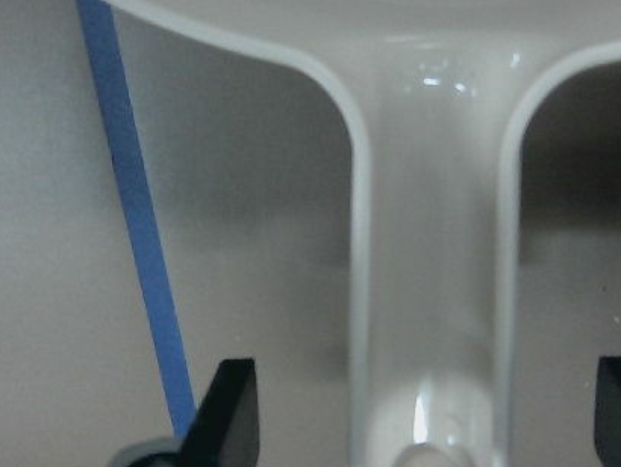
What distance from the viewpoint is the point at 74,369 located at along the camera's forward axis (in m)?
0.248

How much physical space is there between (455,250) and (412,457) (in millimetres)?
45

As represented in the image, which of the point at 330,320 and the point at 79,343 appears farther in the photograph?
the point at 79,343

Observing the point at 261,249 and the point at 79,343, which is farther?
the point at 79,343

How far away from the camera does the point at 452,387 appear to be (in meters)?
0.150

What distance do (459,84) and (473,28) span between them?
0.014 metres

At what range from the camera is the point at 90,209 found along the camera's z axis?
0.734 ft

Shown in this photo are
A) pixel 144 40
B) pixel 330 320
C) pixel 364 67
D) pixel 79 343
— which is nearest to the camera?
pixel 364 67

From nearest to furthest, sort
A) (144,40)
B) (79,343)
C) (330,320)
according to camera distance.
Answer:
(144,40) → (330,320) → (79,343)

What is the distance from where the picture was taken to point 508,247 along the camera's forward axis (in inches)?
5.73

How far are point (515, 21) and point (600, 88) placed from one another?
0.046 m

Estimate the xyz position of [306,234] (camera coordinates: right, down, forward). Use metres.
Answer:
(-0.001, 0.000, 0.212)

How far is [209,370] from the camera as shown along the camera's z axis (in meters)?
0.237

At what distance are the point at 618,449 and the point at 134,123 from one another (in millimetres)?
158

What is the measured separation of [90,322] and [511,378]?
14.7 centimetres

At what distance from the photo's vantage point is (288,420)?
237 mm

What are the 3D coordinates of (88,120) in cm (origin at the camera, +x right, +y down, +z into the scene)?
(-6.4, -3.3, 21.3)

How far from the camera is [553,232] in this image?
0.197 m

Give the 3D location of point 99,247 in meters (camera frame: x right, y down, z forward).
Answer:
(-0.065, 0.004, 0.228)

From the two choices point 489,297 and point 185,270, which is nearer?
point 489,297

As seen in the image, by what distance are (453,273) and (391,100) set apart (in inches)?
1.53

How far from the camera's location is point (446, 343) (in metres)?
0.150

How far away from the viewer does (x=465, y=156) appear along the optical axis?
145 mm
